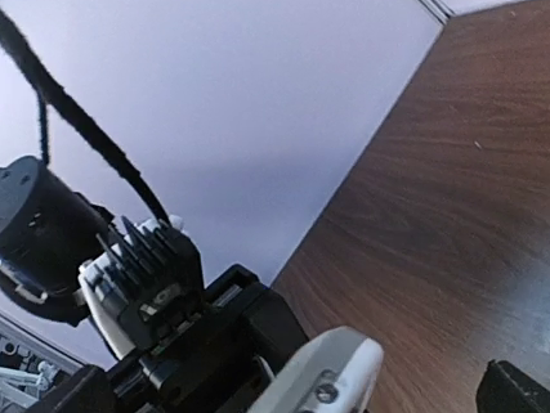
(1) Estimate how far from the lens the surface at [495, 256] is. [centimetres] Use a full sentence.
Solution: In camera coordinates, the surface at [495, 256] has a depth of 39.9 cm.
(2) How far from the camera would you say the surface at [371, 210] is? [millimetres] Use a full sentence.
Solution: Along the camera's viewing axis, the surface at [371, 210] is 642 mm out.
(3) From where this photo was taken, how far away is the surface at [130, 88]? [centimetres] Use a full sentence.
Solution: The surface at [130, 88] sits 69.8 cm from the camera.
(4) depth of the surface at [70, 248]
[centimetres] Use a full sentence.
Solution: The camera is separated from the surface at [70, 248] by 19.5 cm.
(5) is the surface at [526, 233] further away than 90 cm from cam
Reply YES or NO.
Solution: NO
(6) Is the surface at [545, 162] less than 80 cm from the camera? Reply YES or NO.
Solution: YES
